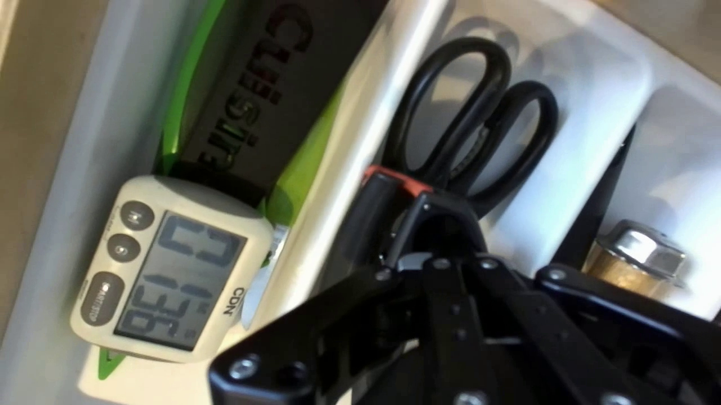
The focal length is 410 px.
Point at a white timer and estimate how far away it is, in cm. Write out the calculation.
Location: (179, 275)
Endpoints: (97, 246), (241, 303)
Apparent span = √((241 - 97)² + (303 - 246)²) = 155 px
True span ≈ 6.2 cm
Distance from the camera = focal length · true span / apparent span = 410 · 6.2 / 155 = 16.4 cm
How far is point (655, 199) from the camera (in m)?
0.226
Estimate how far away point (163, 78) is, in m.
0.168
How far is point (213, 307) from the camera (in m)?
0.184
